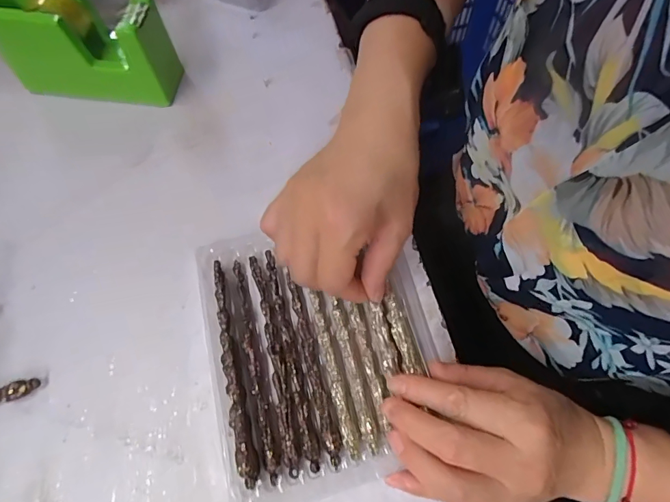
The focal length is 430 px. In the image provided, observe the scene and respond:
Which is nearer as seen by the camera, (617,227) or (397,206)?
(617,227)

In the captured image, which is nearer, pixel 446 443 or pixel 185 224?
pixel 446 443

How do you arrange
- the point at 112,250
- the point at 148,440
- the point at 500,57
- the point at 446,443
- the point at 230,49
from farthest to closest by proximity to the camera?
1. the point at 230,49
2. the point at 112,250
3. the point at 148,440
4. the point at 500,57
5. the point at 446,443

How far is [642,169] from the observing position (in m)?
0.192

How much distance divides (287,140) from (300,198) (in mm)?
144

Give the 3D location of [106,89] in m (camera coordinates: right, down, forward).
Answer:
(-0.199, -0.141, 0.392)

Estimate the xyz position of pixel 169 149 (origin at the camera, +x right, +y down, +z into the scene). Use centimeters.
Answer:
(-14.0, -8.6, 37.7)

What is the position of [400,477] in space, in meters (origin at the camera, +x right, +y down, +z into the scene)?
(0.040, 0.138, 0.258)

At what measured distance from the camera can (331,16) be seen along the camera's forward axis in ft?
1.498

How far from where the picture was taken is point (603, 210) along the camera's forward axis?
0.681 feet

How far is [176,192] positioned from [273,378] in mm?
174

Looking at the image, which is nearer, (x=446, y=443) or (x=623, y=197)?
(x=623, y=197)

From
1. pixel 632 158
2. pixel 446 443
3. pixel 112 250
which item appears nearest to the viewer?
pixel 632 158

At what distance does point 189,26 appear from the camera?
0.444 meters

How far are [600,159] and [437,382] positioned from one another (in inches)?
6.09

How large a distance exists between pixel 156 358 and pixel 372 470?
16.8 cm

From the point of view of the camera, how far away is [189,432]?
288 mm

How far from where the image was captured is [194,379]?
304 millimetres

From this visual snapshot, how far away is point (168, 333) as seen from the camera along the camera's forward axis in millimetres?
319

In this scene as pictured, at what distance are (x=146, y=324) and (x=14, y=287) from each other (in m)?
0.105

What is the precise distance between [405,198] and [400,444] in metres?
0.150

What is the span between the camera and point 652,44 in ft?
0.613

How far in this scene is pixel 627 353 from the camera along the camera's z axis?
0.273 m
